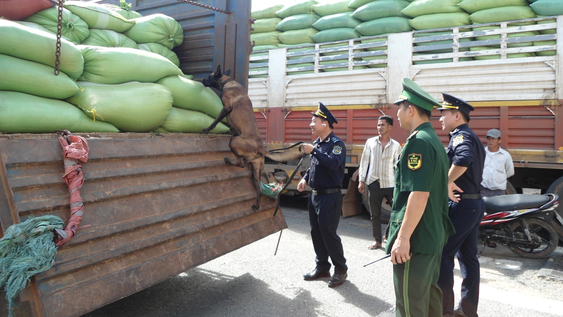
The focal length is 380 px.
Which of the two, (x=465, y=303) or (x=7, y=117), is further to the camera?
(x=465, y=303)

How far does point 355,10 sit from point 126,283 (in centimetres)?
524

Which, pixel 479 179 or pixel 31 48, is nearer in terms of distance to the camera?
pixel 31 48

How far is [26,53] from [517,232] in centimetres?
492

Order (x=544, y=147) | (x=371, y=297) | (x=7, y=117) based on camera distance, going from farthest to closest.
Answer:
(x=544, y=147), (x=371, y=297), (x=7, y=117)

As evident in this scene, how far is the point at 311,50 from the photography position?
20.3 ft

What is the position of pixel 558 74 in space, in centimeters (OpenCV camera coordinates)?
(329, -99, 447)

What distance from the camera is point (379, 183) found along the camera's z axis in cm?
468

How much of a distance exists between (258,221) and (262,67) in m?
4.15

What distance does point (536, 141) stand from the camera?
4.64m

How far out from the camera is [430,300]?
208 cm

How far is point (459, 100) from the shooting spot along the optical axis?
2754 mm

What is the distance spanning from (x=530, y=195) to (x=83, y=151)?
14.5 feet

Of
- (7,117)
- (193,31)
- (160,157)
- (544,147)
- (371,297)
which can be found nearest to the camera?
(7,117)

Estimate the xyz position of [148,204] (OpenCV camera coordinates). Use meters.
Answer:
(-0.83, 0.29, 2.34)

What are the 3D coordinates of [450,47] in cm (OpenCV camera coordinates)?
(228, -150, 507)

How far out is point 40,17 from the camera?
9.29 feet

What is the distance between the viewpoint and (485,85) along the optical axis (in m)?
4.87

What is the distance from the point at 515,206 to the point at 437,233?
272 centimetres

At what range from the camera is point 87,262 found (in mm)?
1911

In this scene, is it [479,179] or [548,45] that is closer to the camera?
[479,179]

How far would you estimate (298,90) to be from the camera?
6.31m

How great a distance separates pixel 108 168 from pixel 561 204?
16.7ft
